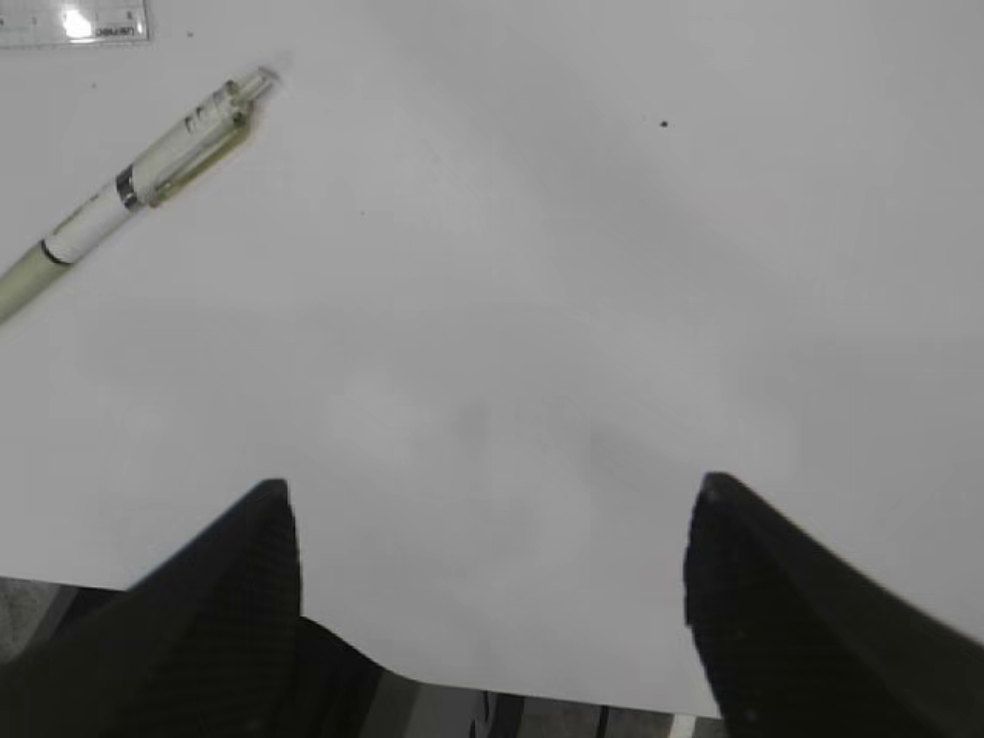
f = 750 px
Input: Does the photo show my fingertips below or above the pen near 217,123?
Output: Below
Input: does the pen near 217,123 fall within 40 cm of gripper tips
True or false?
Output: True
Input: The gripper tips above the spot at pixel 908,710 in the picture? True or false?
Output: True
